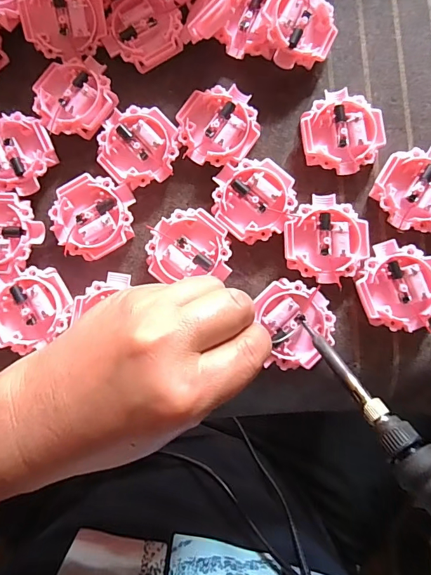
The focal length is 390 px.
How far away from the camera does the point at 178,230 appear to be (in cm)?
25.5

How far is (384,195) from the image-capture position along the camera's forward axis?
0.814 ft

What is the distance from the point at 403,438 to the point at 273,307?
0.309ft

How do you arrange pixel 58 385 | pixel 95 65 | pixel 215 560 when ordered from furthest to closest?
1. pixel 215 560
2. pixel 95 65
3. pixel 58 385

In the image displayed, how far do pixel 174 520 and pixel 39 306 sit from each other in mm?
201

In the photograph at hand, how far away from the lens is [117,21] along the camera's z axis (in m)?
0.243

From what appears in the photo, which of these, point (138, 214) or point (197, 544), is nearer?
point (138, 214)

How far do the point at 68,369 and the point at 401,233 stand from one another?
0.697 ft

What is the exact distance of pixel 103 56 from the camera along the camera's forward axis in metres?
0.249

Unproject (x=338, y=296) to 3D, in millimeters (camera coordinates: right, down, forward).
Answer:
(80, 3, 262)

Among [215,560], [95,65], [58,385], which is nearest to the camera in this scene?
[58,385]

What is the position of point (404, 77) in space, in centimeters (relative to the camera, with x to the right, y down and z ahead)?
(13.1, -14.8, 25.7)

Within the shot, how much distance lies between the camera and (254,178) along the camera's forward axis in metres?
0.246

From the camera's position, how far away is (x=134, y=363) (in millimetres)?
171

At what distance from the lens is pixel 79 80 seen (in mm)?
243

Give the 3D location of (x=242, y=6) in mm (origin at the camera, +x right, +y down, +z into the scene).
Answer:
(18, -193, 244)

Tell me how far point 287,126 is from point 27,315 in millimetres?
211

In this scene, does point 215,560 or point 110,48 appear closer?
point 110,48

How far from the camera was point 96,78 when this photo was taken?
0.240 metres

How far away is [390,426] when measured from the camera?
0.199m

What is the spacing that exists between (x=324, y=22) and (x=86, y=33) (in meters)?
0.160

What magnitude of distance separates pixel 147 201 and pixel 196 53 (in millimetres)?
109

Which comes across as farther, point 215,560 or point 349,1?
point 215,560
